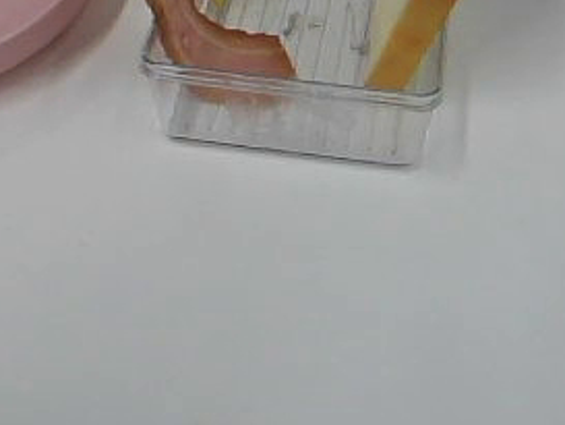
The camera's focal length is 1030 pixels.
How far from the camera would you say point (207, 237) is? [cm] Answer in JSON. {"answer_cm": 44.6}
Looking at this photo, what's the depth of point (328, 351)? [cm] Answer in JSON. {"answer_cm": 41.0}
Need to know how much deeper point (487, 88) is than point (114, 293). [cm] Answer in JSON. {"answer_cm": 8.0}
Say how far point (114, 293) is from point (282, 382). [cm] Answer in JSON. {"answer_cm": 8.1}
